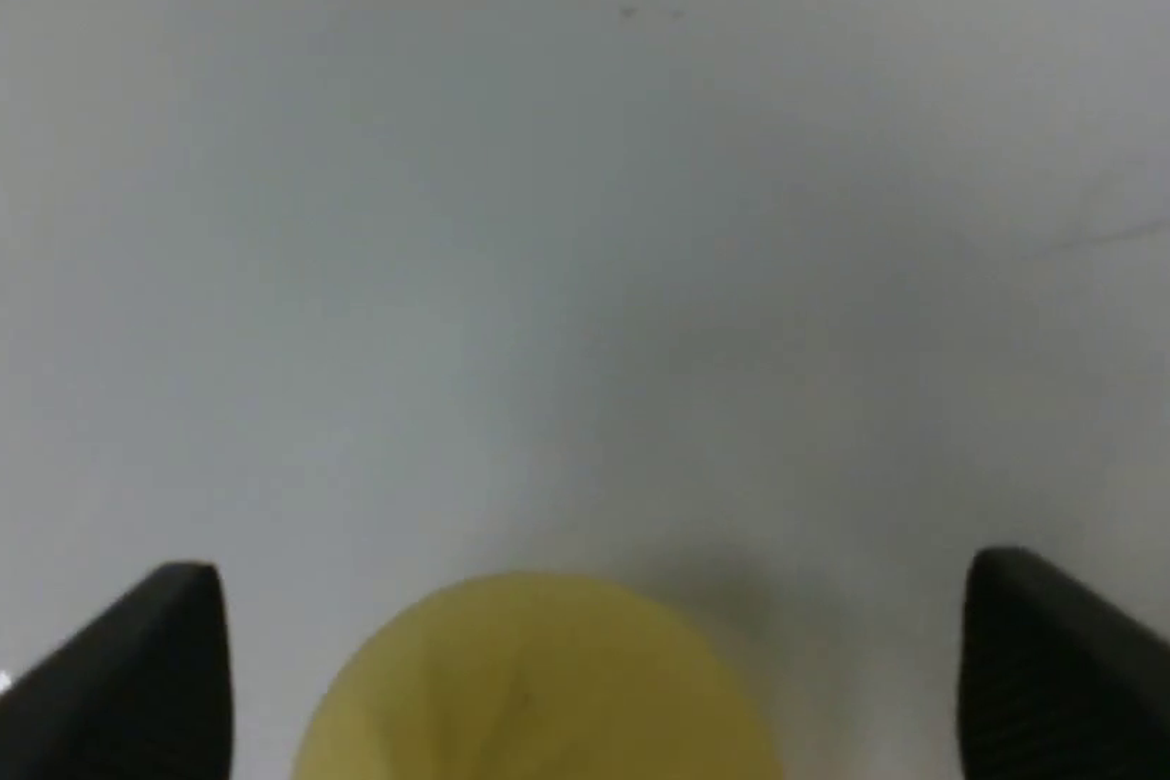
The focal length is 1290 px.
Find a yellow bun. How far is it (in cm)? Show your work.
Position in the image: (538, 691)
Opposite edges: (329, 690), (743, 690)
Size in pixels = 743 - 329 = 414 px
True size ≈ 4.8 cm
Depth = focal length · true size / size in pixels = 1290 · 4.8 / 414 = 15.0 cm
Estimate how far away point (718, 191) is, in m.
0.185
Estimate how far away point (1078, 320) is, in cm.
16.0
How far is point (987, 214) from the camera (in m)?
0.169
